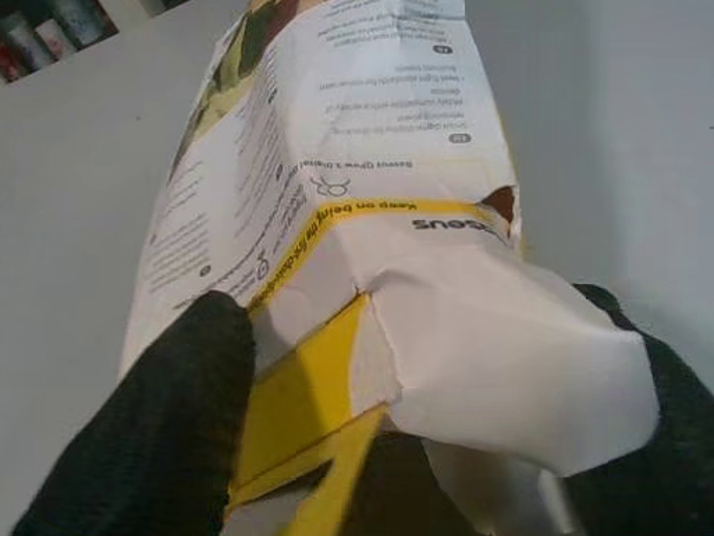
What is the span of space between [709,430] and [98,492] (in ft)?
0.225

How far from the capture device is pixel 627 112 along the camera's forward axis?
0.521 ft

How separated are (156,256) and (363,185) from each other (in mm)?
83

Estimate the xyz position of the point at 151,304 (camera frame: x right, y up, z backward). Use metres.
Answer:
(-0.056, -0.010, -0.152)

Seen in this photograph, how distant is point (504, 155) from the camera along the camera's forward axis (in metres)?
0.112

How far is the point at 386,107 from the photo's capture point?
0.117 m

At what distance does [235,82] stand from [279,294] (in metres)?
0.089

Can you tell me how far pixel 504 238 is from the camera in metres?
0.092

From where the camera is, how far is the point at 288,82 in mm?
128

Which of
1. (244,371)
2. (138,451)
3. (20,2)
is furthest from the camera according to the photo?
(20,2)

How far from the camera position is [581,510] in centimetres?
7.1

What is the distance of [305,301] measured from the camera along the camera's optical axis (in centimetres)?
9.9

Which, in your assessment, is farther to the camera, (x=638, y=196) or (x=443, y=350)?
(x=638, y=196)

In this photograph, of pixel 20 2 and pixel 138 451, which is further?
pixel 20 2

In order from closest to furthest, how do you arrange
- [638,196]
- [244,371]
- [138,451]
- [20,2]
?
[138,451]
[244,371]
[638,196]
[20,2]

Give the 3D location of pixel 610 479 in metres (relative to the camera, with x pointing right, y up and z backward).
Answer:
(0.030, -0.025, -0.067)

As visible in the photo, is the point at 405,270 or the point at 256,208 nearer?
the point at 405,270

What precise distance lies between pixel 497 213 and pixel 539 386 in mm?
45

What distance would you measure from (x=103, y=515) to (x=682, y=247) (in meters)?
0.121

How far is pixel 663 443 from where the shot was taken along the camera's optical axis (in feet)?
0.209

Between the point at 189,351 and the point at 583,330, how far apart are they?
0.174 ft

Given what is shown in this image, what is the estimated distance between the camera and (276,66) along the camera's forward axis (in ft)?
0.454

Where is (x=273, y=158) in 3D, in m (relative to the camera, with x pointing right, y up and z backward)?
(-0.018, 0.023, -0.122)
